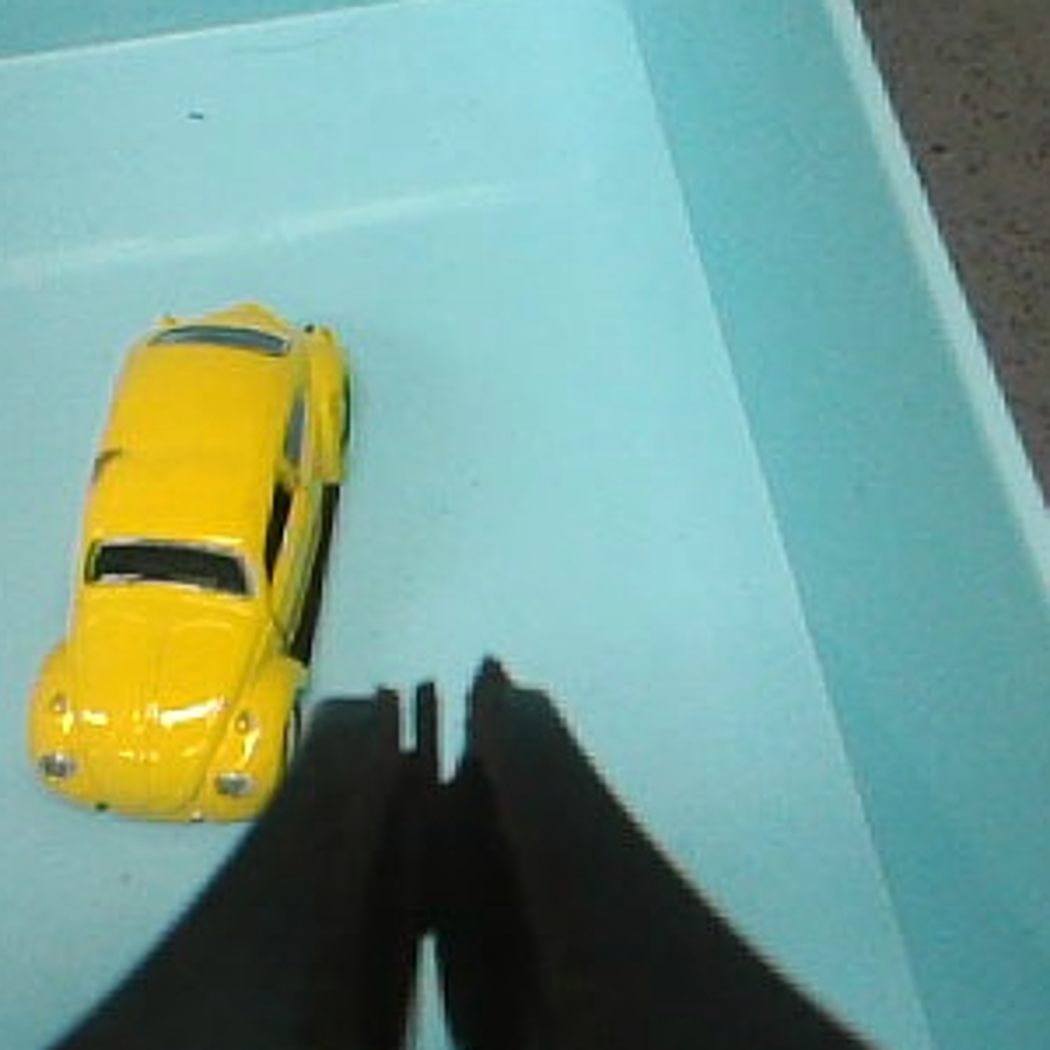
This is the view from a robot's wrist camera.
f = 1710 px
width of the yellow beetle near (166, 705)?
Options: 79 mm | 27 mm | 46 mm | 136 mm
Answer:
46 mm
